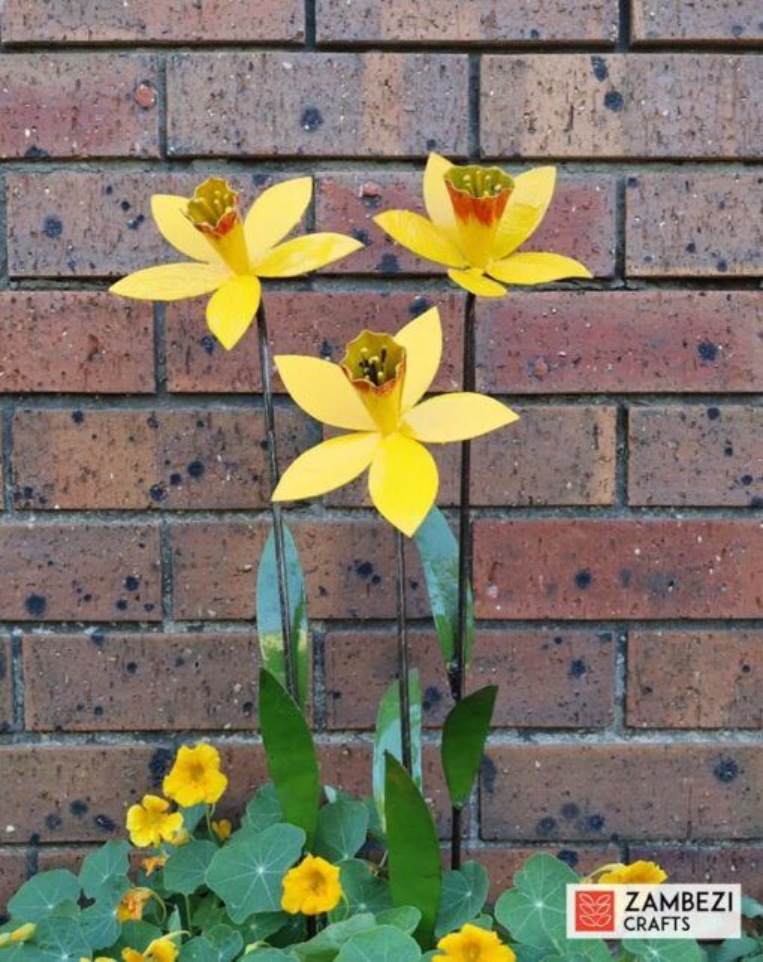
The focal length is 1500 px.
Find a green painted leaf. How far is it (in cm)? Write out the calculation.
Position in the image: (412, 849)
Endpoints: (392, 756), (428, 944)
Size in pixels = √((428 − 392)² + (944 − 756)²) = 191 px
Physical size ≈ 13.0 cm
Distance = focal length × physical size / size in pixels = 1500 × 13.0 / 191 = 102.1 cm
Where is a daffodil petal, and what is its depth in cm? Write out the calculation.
Position in the image: (171, 282)
Endpoints: (109, 289), (229, 274)
Size in pixels = √((229 − 109)² + (289 − 274)²) = 121 px
Physical size ≈ 7.8 cm
Distance = focal length × physical size / size in pixels = 1500 × 7.8 / 121 = 96.7 cm
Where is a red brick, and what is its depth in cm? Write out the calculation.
Position in the image: (148, 457)
Endpoints: (14, 463), (316, 439)
Size in pixels = √((316 − 14)² + (463 − 439)²) = 303 px
Physical size ≈ 24.1 cm
Distance = focal length × physical size / size in pixels = 1500 × 24.1 / 303 = 119.3 cm
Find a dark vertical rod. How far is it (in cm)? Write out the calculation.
Position in the image: (464, 554)
Endpoints: (455, 868), (469, 293)
Size in pixels = √((469 − 455)² + (868 − 293)²) = 575 px
Physical size ≈ 38.8 cm
Distance = focal length × physical size / size in pixels = 1500 × 38.8 / 575 = 101.2 cm
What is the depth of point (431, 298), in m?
1.184
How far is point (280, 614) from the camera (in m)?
1.071
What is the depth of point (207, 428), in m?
1.194
